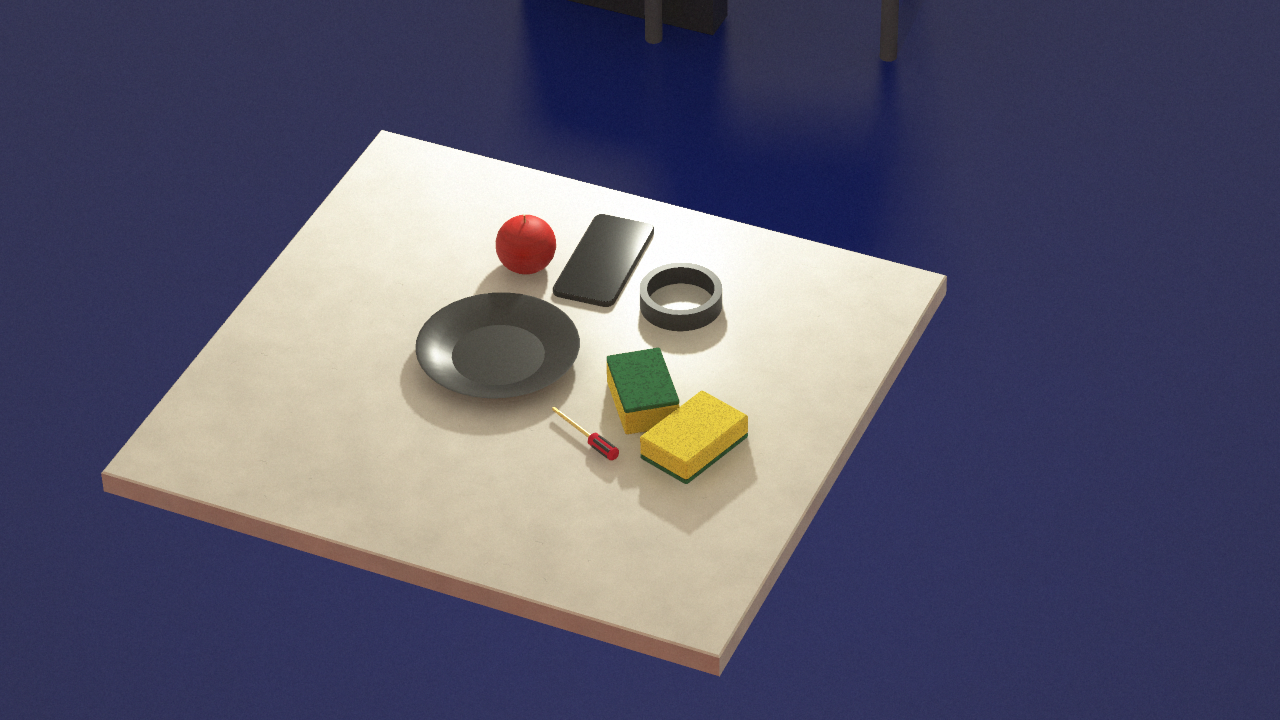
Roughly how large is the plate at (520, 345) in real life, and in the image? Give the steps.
Actual size: about 18.0 cm
Opposite edges: (416, 345), (579, 345)
Size in pixels = 579 - 416 = 163 px
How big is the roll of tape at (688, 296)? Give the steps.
Actual size: about 9.2 cm
Opposite edges: (639, 296), (721, 296)
Size in pixels = 721 - 639 = 82 px
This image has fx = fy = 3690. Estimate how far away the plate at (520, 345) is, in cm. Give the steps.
Distance from the camera = focal length * actual size / size in pixels = 3690 * 18.0 / 163 = 407.5 cm
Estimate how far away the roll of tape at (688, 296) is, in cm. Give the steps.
Distance from the camera = focal length * actual size / size in pixels = 3690 * 9.2 / 82 = 414.0 cm
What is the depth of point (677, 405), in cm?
397.4
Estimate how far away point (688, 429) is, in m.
3.943
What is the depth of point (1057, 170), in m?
5.672
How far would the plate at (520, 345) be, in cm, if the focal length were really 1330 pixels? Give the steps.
Distance from the camera = focal length * actual size / size in pixels = 1330 * 18.0 / 163 = 146.9 cm
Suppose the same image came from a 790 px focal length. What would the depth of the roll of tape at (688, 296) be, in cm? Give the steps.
Distance from the camera = focal length * actual size / size in pixels = 790 * 9.2 / 82 = 88.6 cm
